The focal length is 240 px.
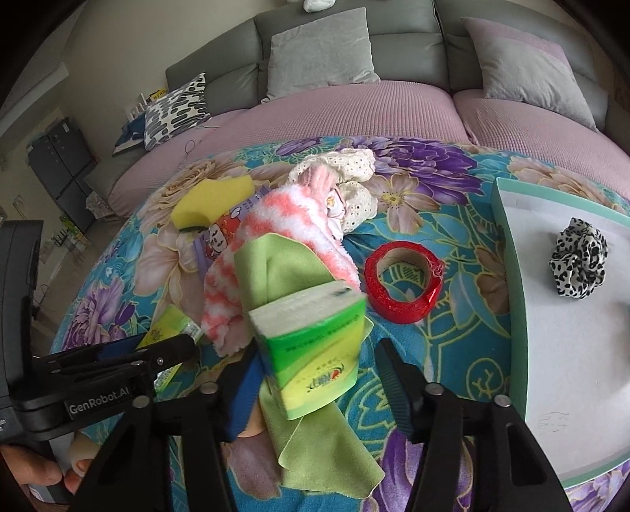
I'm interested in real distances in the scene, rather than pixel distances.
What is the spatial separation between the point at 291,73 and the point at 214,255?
0.746 meters

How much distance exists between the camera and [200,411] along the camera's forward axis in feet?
0.203

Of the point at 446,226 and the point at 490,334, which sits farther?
the point at 446,226

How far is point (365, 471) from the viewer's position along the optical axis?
0.091 m

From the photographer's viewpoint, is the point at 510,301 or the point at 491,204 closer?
the point at 510,301

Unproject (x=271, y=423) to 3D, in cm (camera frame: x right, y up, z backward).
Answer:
(-2.6, -8.0, -11.4)

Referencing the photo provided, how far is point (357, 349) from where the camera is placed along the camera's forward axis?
0.110 meters

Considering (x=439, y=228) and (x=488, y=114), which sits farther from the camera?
(x=488, y=114)

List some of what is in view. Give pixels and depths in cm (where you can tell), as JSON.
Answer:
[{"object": "thicker green tissue pack", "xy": [315, 355], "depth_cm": 9.7}, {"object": "red tape roll", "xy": [402, 280], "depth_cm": 16.1}, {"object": "leopard scrunchie", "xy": [579, 264]}, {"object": "green cloth", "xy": [291, 276], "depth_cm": 11.5}, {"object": "teal-rimmed white tray", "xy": [508, 252], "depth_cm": 13.1}]

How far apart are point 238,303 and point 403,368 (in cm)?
10.4

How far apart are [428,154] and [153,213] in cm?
42.1

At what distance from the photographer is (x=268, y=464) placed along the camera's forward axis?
0.364ft

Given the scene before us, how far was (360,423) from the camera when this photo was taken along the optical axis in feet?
0.386

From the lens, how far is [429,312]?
0.470ft

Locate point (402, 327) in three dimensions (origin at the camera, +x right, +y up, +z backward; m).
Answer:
(0.051, -0.031, -0.142)

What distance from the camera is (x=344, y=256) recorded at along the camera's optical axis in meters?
0.130

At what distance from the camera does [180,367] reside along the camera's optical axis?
0.166 m

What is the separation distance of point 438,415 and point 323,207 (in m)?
0.120
